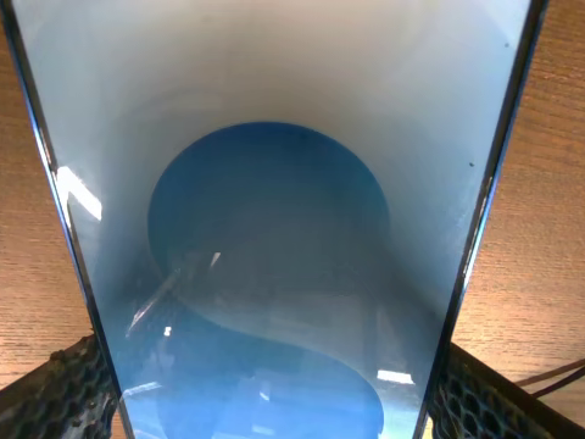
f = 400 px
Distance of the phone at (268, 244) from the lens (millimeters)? 72 mm
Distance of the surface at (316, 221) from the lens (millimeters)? 69 mm
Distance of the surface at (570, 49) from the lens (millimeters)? 219 mm
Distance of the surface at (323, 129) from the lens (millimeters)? 62 mm
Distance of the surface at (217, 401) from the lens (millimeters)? 86 mm
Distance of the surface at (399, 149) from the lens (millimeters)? 63 mm
